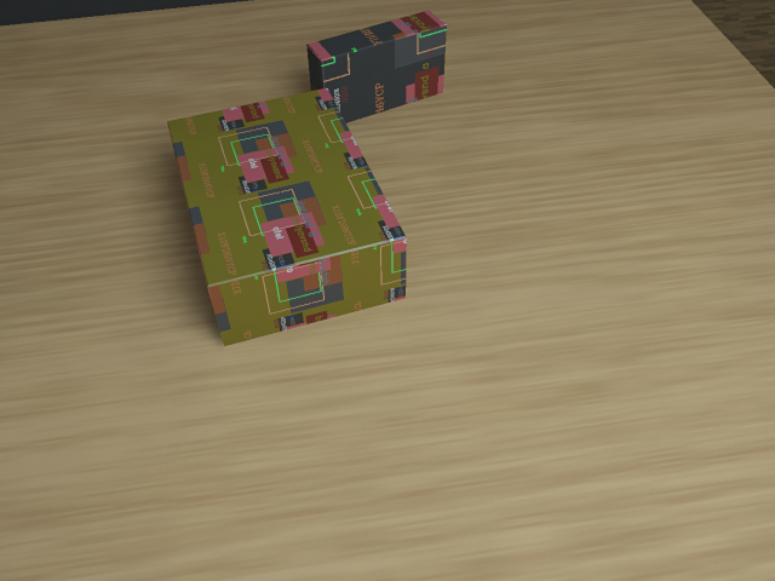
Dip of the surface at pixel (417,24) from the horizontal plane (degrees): 1
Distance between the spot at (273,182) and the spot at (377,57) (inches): 6
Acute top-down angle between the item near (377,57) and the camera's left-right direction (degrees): 28
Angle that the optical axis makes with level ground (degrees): 48
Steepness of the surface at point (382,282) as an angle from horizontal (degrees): 90
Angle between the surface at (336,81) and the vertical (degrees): 0
